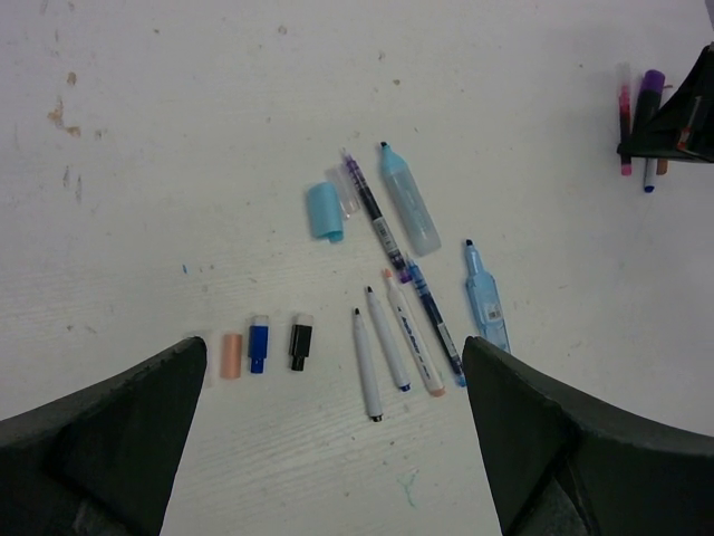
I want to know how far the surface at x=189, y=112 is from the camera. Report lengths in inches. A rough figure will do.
About 13 in
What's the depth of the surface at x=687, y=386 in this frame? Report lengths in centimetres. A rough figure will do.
About 48 cm
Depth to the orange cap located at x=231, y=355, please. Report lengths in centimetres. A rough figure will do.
About 30 cm
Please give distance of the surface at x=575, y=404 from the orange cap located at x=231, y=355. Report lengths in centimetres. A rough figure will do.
About 25 cm
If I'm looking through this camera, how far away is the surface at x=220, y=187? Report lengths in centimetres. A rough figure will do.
About 32 cm
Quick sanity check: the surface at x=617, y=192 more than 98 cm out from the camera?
No
